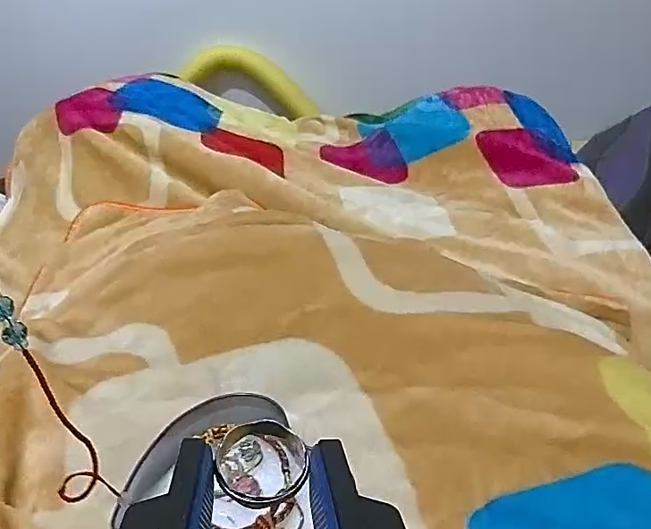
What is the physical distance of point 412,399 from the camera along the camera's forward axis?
0.914ft

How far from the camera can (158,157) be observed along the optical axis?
1.973ft

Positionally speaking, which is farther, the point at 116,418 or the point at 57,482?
the point at 116,418

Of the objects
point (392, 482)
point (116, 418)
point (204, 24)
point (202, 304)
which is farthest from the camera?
point (204, 24)

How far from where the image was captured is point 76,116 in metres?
0.630

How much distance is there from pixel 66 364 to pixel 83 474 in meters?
0.091

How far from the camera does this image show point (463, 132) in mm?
683

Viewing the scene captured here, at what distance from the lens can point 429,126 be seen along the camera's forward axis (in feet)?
2.339

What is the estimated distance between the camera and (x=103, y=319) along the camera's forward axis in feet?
1.130

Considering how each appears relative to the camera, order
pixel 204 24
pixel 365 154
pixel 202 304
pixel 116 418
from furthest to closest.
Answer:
pixel 204 24 → pixel 365 154 → pixel 202 304 → pixel 116 418

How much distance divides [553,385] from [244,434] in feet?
0.537

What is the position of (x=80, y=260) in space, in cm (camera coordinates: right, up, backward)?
(-23.5, 0.7, -49.8)

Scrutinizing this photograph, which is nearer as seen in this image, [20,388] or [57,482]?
[57,482]

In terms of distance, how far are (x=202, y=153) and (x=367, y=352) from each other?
1.235 feet

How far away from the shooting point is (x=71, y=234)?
1.792ft

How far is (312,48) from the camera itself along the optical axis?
1375 mm

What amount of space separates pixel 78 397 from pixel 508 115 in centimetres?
61.7

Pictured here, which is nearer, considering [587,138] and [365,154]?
[365,154]

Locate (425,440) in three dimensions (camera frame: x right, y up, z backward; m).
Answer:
(0.050, -0.084, -0.255)

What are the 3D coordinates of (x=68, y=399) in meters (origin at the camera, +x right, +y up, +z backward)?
(-0.149, -0.077, -0.290)

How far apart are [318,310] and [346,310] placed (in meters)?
0.017

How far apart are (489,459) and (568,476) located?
40 millimetres

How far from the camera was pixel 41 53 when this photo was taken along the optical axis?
1384mm
